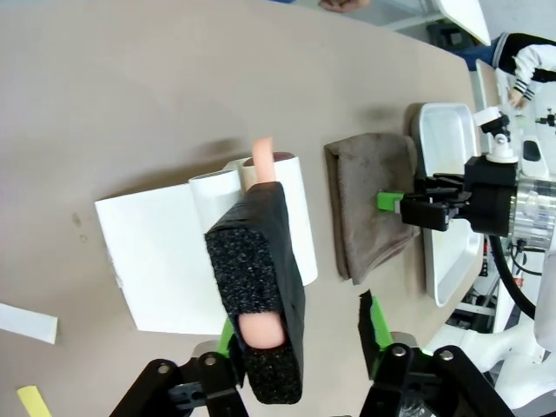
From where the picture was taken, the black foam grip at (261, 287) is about 10.0 centimetres away.
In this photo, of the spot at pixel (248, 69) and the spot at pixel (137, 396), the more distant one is the spot at pixel (248, 69).
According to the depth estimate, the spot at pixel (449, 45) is 240.1 centimetres from the camera.
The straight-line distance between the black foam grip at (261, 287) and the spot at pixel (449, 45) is 331.4 centimetres.
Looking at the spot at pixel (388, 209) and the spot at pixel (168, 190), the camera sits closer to the spot at pixel (168, 190).
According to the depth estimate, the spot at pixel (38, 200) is 16.4 centimetres from the camera.
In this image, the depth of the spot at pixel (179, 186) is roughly 16.9 centimetres.
